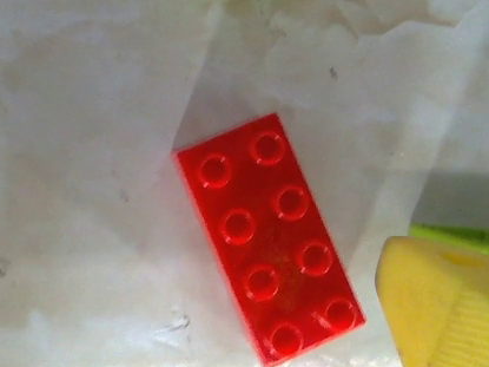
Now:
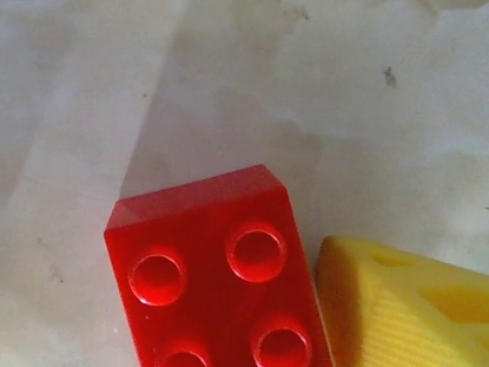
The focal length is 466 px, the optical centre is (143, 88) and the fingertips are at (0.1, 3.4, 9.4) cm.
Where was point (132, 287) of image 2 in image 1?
[199, 179]
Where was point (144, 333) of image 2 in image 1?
[207, 206]
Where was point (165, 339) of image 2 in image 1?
[222, 208]
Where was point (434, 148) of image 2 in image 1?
[359, 116]
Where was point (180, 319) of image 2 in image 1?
[229, 195]
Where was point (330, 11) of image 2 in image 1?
[298, 32]
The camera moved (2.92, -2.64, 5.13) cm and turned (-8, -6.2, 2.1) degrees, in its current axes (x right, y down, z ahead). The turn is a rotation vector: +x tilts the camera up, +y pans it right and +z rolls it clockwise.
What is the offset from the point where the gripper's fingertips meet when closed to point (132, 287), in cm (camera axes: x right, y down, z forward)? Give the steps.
In image 1: (199, 179)
Lens distortion: small
With the camera's turn undone = (199, 179) rotated by (8, 6.2, -2.1) degrees = (252, 111)
Shift in y = 111 − 287 = -176 px
Pixels from centre = 111 − 88 = 23 px
Depth = (focal length × move down − pixels from centre × move ahead) / shift = (466 × (-2.64) − 23 × 5.13) / (-176) = (-1230.24 − 117.99) / (-176) = -1348.23 / (-176) = 7.7 cm
Right of the camera = (x − centre x) × depth / focal length = (132 − 143) × 7.7 / 466 = -0.2 cm
Down from the camera = (y − centre y) × depth / focal length = (287 − 88) × 7.7 / 466 = 3.3 cm
From the fingertips = (right, down, depth) − fingertips = (-0.2, 3.3, 7.7) − (0.1, 3.4, 9.4) = (-0.3, -0.1, -1.7) cm
Between the fingers? yes
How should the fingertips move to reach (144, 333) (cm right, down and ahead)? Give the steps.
In image 1: (207, 206)
Lens distortion: small
With the camera's turn undone = (207, 206) rotated by (8, 6.2, -2.1) degrees = (260, 137)
Shift in y = 137 − 333 = -196 px
Pixels from centre = 137 − 88 = 49 px
Depth = (focal length × move down − pixels from centre × move ahead) / shift = (466 × (-2.64) − 49 × 5.13) / (-196) = (-1230.24 − 251.37) / (-196) = -1481.61 / (-196) = 7.6 cm
Right of the camera = (x − centre x) × depth / focal length = (144 − 143) × 7.6 / 466 = 0.0 cm
Down from the camera = (y − centre y) × depth / focal length = (333 − 88) × 7.6 / 466 = 4.0 cm
From the fingertips = (right, down, depth) − fingertips = (0.0, 4.0, 7.6) − (0.1, 3.4, 9.4) = (-0.1, 0.6, -1.8) cm
Between the fingers? yes
